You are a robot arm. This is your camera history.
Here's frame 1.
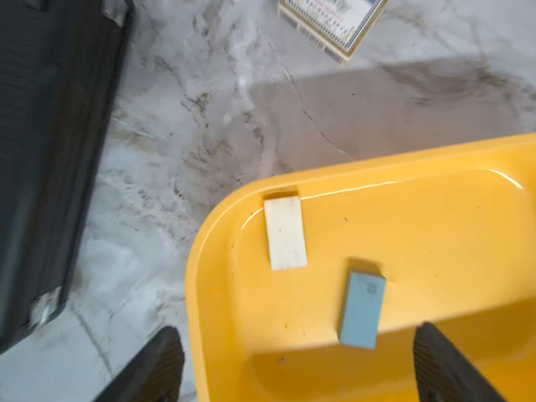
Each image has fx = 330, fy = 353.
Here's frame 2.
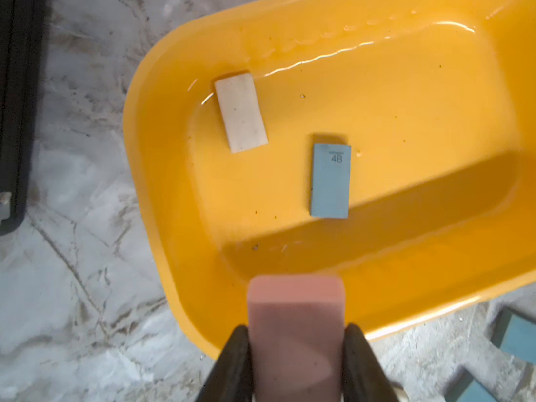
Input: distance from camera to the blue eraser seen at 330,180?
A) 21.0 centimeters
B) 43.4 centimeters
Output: A
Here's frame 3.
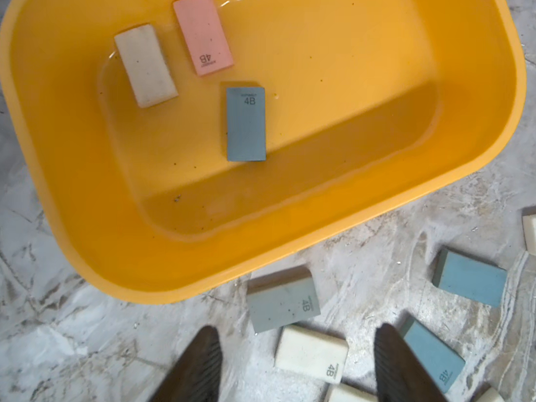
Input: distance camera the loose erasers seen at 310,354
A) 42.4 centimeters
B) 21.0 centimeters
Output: B
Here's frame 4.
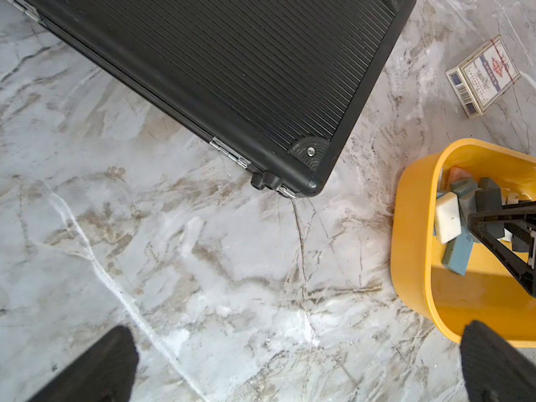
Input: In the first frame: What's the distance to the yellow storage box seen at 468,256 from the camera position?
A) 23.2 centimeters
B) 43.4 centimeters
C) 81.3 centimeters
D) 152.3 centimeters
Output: A
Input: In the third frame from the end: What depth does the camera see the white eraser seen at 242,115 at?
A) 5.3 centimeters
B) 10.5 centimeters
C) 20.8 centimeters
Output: C
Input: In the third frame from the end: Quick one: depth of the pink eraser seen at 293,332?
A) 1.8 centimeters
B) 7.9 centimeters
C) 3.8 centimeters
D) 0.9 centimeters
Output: B
